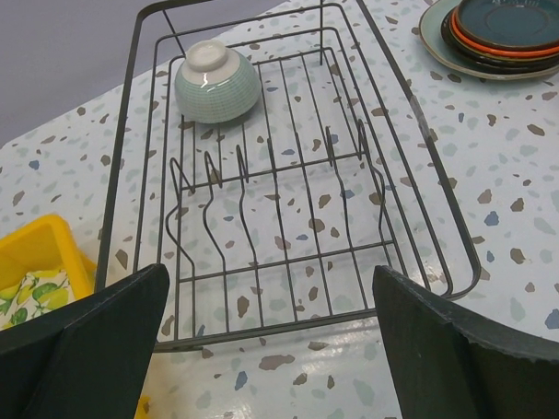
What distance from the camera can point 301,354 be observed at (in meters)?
0.308

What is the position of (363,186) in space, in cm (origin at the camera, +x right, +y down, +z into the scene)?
(9.2, -2.5, 39.0)

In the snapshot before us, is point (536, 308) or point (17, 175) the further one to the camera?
point (17, 175)

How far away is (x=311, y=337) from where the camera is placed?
315 mm

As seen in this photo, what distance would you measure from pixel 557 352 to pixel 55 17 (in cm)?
60.1

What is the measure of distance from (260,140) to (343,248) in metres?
0.178

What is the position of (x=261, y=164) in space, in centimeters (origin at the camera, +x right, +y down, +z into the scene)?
(-2.2, -5.3, 42.8)

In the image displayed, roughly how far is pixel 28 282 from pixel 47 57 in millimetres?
322

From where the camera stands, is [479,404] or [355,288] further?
[355,288]

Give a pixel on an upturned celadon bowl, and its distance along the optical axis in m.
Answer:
(217,81), 0.417 m

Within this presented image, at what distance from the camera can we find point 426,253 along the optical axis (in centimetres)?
33.9

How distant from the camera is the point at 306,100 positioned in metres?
0.473

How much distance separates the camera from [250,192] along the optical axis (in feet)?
1.341

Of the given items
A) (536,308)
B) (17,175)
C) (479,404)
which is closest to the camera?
(479,404)

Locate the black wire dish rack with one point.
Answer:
[293,203]

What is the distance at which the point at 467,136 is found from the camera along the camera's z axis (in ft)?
1.330

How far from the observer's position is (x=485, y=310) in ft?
0.997

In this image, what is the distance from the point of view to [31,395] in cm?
7.0

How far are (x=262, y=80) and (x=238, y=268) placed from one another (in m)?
0.282
